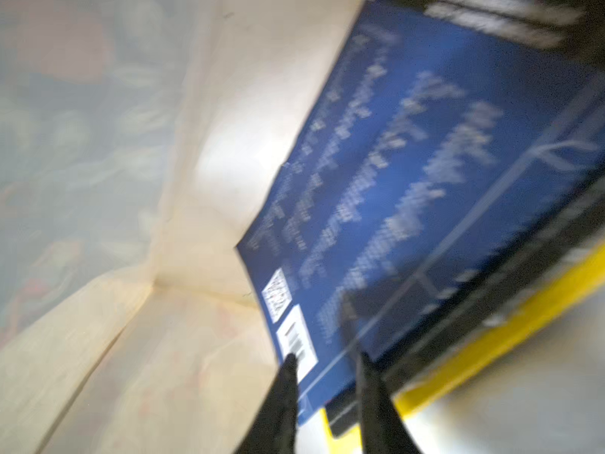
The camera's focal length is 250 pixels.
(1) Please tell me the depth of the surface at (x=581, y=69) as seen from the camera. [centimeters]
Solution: roughly 6.0 centimetres
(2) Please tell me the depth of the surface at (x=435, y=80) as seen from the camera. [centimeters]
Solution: roughly 9.1 centimetres
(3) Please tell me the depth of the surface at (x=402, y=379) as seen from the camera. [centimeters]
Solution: roughly 8.9 centimetres
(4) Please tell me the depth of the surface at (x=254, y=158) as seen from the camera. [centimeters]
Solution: roughly 16.8 centimetres
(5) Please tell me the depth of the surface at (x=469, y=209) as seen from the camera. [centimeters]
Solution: roughly 7.8 centimetres
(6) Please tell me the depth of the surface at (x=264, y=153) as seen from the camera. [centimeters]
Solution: roughly 16.5 centimetres
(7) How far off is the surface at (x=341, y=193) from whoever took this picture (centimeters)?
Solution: roughly 12.4 centimetres
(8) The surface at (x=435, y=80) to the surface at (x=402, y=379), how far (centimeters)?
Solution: roughly 10.3 centimetres
